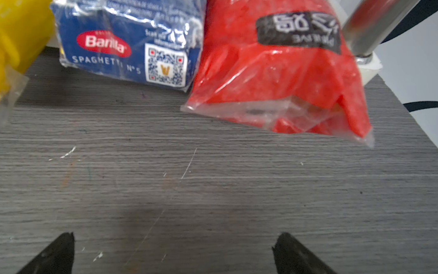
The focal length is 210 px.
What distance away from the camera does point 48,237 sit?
0.362ft

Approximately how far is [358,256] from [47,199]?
8.23 inches

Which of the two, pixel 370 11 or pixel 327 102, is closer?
pixel 327 102

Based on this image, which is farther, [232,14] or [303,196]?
[303,196]

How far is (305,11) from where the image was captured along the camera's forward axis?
9.5 cm

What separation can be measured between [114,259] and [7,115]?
0.09 metres

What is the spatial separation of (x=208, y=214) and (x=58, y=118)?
0.14 m

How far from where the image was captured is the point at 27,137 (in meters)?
0.13

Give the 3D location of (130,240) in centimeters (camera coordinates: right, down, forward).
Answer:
(-5.6, 6.1, 12.4)

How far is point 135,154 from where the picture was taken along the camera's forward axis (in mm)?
152

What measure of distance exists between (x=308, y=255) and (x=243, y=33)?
0.279 feet

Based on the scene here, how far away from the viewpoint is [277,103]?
97 millimetres

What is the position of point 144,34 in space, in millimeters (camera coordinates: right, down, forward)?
(-32, -41, 82)

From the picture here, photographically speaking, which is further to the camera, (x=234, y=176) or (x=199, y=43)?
(x=234, y=176)

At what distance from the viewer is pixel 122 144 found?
15.3 cm

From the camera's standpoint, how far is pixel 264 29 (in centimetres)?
8.9

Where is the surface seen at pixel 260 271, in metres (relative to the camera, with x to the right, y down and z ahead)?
(0.023, 0.077, 0.139)

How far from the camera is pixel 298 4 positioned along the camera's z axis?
98mm

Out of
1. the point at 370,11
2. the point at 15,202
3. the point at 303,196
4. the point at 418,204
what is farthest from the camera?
the point at 418,204

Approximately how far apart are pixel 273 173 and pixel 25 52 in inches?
7.03

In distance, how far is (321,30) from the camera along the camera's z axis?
3.48 inches

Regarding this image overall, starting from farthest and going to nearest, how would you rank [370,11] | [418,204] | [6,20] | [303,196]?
[418,204] > [303,196] > [370,11] > [6,20]

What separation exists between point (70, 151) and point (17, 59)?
0.08 metres
